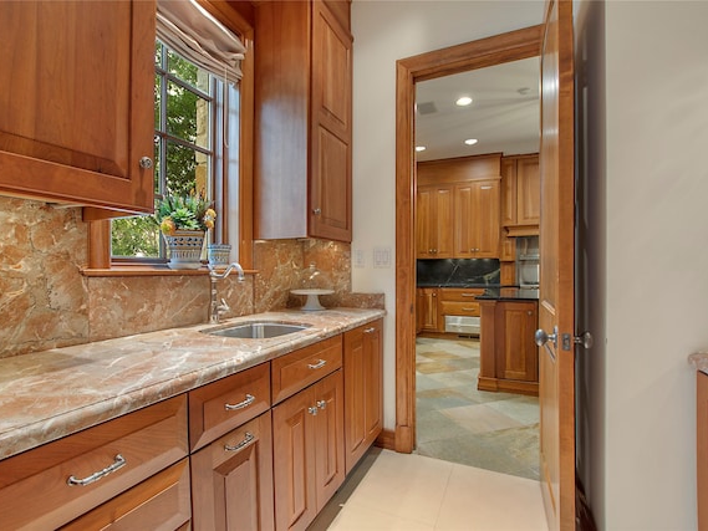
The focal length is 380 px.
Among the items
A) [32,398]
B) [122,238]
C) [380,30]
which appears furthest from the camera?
[380,30]

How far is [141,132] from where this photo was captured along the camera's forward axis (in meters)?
1.11

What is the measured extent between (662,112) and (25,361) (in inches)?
83.0

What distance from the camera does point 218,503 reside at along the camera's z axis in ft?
3.52

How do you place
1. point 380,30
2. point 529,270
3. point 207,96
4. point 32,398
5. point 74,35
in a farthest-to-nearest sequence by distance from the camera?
point 529,270
point 380,30
point 207,96
point 74,35
point 32,398

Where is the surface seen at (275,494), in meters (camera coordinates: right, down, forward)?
(-0.27, 0.79, 1.32)

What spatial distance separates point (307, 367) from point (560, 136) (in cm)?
124

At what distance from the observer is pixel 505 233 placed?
5862 mm

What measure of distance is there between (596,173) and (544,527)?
60.9 inches

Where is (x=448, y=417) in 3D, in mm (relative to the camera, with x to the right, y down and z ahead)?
(718, 1163, 2971)

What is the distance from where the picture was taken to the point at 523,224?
18.7 ft

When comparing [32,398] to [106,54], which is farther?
[106,54]

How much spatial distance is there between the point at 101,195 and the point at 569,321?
148 cm

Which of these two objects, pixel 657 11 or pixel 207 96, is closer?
pixel 657 11

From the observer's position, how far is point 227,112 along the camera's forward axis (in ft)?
7.05

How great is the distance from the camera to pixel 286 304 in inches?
99.9

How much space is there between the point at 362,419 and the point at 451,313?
13.7ft

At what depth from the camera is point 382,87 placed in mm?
2516

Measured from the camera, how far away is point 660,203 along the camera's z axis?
50.2 inches

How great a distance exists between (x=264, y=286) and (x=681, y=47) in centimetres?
208

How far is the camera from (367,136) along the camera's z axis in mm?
2546

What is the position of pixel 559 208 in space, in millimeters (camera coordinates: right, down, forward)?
(691, -193, 1325)
